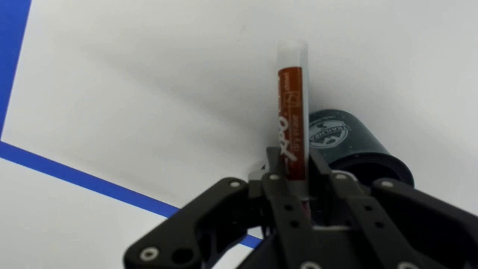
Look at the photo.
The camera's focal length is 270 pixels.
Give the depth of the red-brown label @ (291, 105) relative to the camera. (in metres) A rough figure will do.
0.15 metres
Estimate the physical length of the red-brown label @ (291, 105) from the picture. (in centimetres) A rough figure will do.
6 centimetres
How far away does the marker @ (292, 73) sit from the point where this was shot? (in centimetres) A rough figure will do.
15 centimetres
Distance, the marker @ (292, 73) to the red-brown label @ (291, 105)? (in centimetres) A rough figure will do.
2 centimetres
